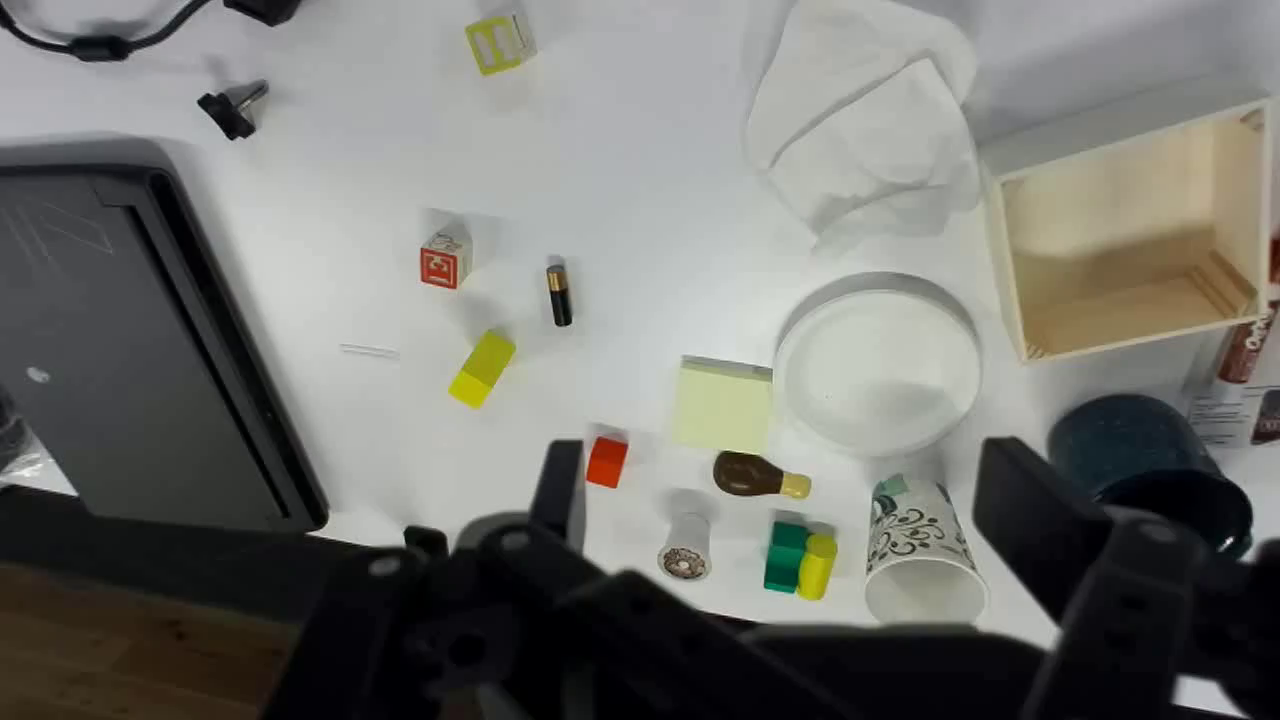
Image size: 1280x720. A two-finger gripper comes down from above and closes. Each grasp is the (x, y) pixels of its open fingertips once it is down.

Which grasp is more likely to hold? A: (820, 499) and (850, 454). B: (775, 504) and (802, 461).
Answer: B

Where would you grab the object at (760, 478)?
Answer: [[752, 501], [760, 442]]

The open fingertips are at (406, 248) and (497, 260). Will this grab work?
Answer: Yes

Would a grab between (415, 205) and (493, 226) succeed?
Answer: No

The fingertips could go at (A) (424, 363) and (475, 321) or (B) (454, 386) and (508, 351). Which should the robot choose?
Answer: B

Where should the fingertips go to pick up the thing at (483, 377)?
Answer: [[455, 351], [508, 386]]

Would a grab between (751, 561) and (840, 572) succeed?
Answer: Yes

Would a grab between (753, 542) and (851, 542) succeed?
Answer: No

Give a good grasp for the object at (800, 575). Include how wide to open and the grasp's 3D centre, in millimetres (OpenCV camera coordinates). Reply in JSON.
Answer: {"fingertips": [[756, 543], [839, 562]], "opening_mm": 77, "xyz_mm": [141, 174, 678]}

